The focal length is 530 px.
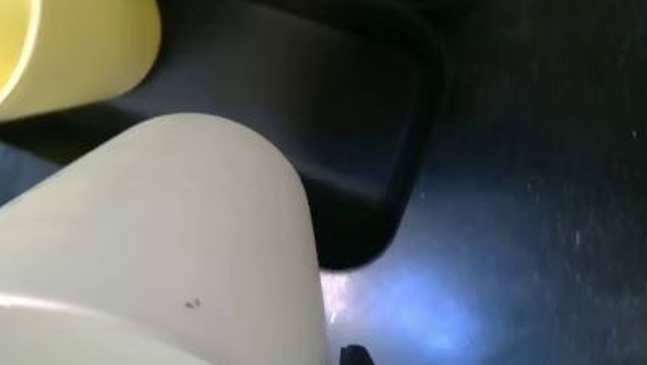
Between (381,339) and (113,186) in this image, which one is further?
(381,339)

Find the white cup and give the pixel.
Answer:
(94,297)

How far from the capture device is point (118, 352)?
0.329 feet

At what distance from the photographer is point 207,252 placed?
73 millimetres

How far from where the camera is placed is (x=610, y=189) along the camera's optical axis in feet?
0.613

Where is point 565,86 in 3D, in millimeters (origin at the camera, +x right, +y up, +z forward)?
(84, 33, 181)

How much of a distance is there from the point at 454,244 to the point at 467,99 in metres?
0.055

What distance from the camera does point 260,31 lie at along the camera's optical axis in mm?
206

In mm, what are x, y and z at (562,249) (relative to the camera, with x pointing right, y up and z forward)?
(88, -25, 193)

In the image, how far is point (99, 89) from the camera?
18.0cm

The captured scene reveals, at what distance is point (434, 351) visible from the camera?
207 millimetres

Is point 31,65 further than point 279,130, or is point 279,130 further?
point 279,130

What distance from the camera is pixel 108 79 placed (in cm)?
18.0

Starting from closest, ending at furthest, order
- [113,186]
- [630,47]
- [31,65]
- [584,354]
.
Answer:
[113,186] < [31,65] < [630,47] < [584,354]

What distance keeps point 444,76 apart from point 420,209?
0.050 metres

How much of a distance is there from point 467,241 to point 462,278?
0.049ft

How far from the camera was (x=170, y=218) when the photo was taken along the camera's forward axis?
0.078 metres

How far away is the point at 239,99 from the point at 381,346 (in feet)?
0.372
